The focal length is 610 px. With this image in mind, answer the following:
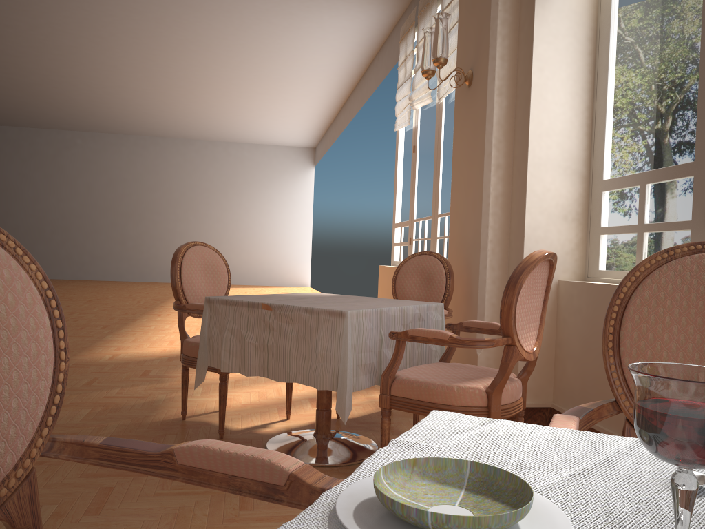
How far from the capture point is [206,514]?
2.03m

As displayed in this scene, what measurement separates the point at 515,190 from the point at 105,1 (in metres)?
6.69

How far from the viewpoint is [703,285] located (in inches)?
44.0

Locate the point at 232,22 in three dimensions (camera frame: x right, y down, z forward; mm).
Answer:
(-1627, -3378, 8268)

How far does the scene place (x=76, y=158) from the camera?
16.4m

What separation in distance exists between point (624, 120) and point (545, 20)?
675mm

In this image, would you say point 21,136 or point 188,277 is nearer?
point 188,277

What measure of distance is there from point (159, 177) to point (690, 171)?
1598 centimetres

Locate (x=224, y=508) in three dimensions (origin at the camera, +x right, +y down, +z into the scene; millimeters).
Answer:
(-436, 808, 2086)

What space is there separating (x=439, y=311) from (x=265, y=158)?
49.6 feet

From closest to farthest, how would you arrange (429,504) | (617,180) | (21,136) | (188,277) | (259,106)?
(429,504)
(617,180)
(188,277)
(259,106)
(21,136)

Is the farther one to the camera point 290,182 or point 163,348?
point 290,182

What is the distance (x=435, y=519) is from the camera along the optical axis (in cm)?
40

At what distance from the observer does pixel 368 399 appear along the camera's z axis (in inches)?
149

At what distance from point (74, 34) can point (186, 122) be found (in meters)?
5.86

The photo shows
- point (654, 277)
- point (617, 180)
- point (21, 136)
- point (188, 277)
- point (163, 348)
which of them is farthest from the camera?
point (21, 136)

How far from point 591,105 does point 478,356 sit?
145cm

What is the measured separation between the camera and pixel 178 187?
1691 cm

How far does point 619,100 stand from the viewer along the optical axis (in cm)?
298

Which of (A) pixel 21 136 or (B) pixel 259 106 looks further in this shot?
(A) pixel 21 136

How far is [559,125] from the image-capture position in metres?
3.16

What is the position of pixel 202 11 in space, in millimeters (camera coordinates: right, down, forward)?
(-1955, -3385, 7933)

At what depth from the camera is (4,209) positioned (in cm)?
1616
